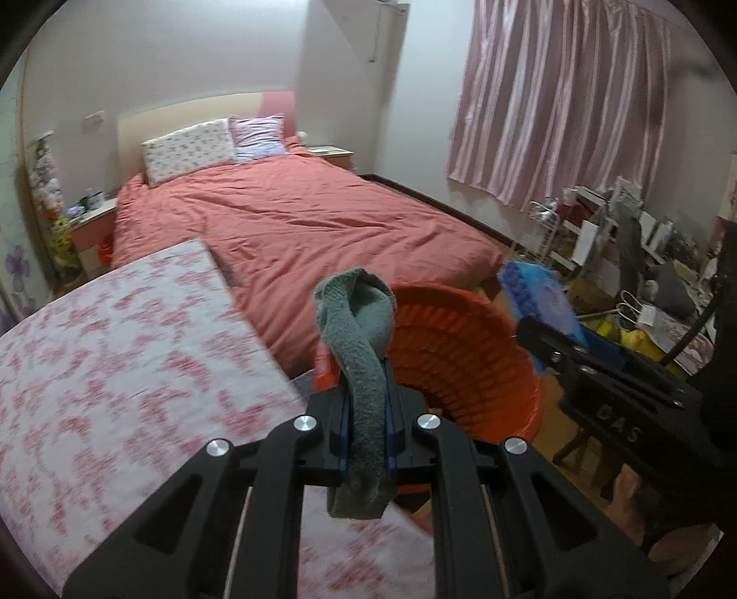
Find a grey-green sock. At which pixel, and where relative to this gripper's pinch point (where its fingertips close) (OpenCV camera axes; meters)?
(359, 332), offset (-0.002, -0.024, -0.027)

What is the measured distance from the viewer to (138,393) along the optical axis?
0.203 meters

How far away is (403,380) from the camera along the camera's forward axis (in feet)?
1.684

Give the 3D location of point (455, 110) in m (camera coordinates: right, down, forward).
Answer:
(0.798, -1.736, 2.059)

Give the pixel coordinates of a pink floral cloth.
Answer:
(115,360)

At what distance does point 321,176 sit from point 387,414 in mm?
1695

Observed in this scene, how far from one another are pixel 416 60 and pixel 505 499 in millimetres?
3194

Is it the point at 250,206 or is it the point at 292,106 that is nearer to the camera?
the point at 250,206

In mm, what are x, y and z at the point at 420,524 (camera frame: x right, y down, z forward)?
(41, 173, 167)

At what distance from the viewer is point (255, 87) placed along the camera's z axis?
1658mm

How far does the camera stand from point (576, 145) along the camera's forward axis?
139.7 cm

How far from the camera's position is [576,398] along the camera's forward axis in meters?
0.077

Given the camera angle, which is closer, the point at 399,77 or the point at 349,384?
the point at 349,384

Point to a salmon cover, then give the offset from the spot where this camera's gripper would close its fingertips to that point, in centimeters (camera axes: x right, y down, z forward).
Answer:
(300, 221), offset (-26.9, -35.5, 95.5)

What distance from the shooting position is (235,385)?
0.779 feet

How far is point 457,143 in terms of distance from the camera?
2.148 metres

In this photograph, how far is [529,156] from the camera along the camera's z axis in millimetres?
1714

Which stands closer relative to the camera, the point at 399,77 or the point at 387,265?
the point at 387,265

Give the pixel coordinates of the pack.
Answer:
[539, 295]

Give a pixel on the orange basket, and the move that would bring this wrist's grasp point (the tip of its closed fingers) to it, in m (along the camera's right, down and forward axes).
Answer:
[461, 350], offset (0.151, 0.044, 0.304)

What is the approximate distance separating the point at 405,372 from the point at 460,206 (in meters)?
2.378

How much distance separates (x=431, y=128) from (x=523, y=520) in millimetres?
2913
